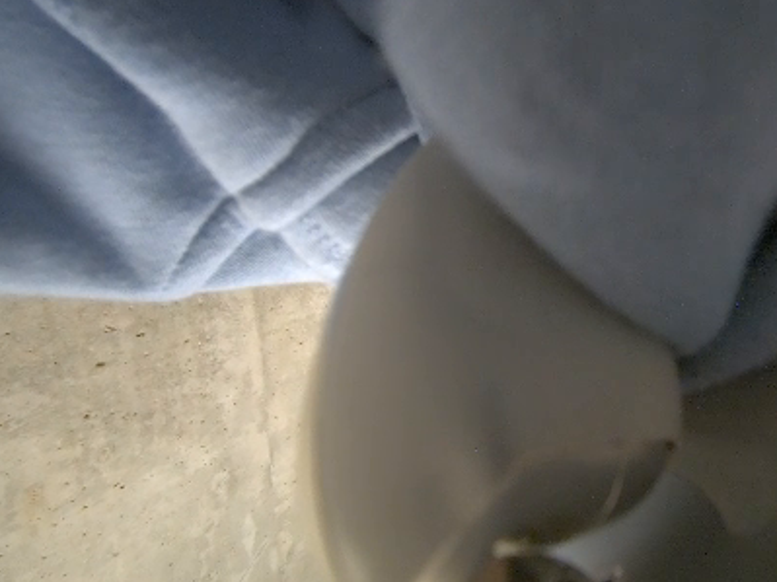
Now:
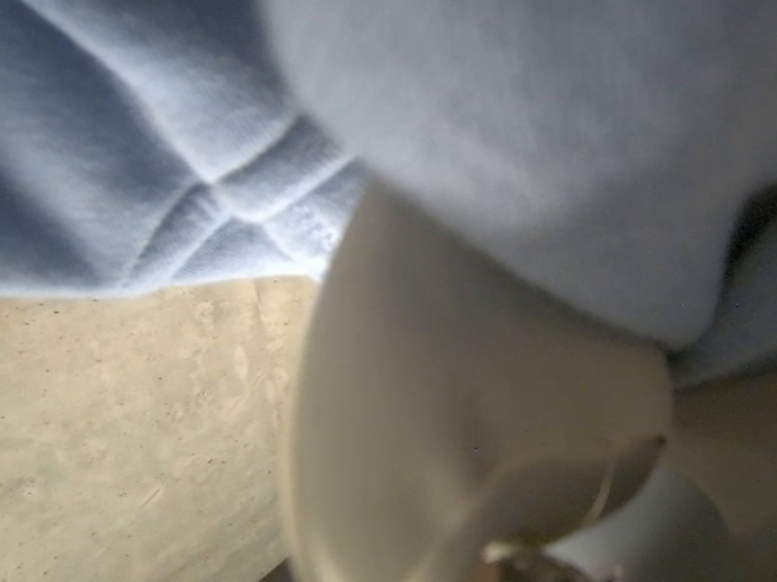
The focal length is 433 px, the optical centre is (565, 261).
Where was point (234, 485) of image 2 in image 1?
out of view
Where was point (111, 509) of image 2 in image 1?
out of view
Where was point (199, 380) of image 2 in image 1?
[208, 560]
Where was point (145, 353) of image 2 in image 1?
[160, 538]
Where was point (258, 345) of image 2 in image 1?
[266, 510]
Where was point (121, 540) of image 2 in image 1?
out of view
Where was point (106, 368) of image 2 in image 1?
[121, 562]
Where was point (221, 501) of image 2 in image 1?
out of view
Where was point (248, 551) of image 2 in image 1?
out of view
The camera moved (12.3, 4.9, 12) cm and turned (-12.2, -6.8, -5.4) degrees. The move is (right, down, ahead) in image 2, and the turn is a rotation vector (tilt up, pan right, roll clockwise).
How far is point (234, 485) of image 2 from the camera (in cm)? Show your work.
Same point in image 1: out of view, so can't triangulate
Estimated depth ≈ 99.2 cm
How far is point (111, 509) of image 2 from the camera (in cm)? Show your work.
Same point in image 1: out of view, so can't triangulate
Estimated depth ≈ 79.6 cm
